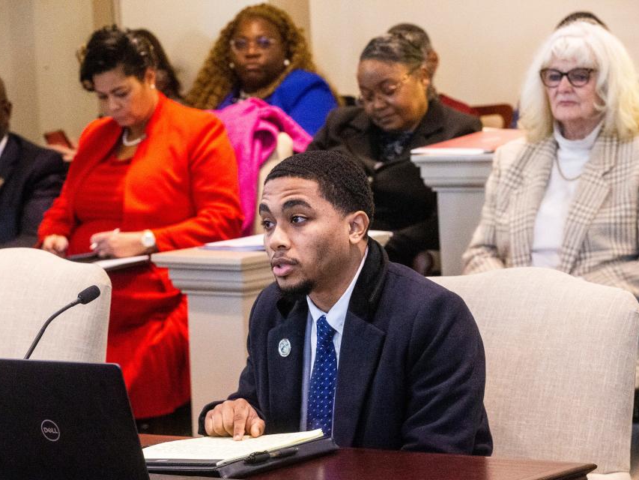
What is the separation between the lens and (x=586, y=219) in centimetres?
568

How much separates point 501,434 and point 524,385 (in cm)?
10

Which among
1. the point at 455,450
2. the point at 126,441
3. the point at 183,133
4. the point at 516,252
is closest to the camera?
the point at 126,441

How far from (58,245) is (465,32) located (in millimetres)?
5032

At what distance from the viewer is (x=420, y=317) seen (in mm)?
3397

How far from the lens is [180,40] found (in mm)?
10318

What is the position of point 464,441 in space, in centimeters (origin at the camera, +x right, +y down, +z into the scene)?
(22, 31, 325)

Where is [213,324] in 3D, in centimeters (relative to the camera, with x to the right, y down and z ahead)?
(-29, 23, 589)

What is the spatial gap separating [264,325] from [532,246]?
229cm

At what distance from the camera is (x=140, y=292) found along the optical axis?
6.73m

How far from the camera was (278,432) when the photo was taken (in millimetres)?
3643

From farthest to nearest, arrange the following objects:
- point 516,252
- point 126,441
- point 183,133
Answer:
point 183,133
point 516,252
point 126,441

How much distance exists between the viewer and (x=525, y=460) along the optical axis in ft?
9.41

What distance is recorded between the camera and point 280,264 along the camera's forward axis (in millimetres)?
3504

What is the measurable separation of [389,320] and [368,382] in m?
0.11

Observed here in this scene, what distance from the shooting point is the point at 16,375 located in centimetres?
283

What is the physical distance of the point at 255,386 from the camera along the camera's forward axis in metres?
3.79

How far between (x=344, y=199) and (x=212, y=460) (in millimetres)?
772

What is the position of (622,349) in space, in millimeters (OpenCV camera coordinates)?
(500, 181, 3513)

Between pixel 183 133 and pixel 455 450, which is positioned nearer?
pixel 455 450

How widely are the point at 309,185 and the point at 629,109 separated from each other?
2391 mm

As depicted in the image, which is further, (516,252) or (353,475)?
(516,252)

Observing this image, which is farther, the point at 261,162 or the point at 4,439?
the point at 261,162
